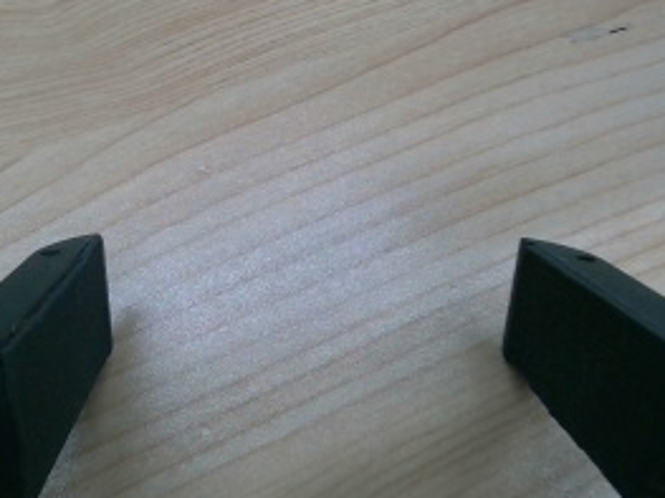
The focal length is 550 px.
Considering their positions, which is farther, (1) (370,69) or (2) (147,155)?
(1) (370,69)

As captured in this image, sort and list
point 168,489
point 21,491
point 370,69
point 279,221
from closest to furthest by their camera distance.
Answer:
point 21,491, point 168,489, point 279,221, point 370,69

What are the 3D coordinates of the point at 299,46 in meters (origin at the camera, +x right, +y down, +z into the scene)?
(-0.009, -0.052, 0.141)

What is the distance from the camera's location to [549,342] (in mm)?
86

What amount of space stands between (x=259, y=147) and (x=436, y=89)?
0.155 feet

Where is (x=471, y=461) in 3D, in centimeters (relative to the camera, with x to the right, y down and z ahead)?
(2.4, 3.7, 9.9)

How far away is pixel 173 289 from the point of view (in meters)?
0.106

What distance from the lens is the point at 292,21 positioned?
145 millimetres

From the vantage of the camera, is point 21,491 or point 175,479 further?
point 175,479

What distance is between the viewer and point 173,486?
3.55 inches

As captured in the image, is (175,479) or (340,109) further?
(340,109)

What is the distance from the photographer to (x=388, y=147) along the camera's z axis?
12.9 centimetres

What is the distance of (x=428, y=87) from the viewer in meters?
0.140

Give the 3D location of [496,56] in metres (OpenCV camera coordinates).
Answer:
(0.042, -0.050, 0.147)

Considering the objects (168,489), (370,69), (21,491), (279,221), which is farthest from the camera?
(370,69)

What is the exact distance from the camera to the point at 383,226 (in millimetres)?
119

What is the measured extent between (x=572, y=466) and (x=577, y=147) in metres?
0.072

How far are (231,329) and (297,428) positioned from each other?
2.2 cm

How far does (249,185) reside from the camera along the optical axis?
0.392ft

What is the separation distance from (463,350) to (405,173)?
41 millimetres

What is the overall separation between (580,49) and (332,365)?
10.9 cm

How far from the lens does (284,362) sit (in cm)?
10.3

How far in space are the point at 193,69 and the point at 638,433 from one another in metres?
0.116
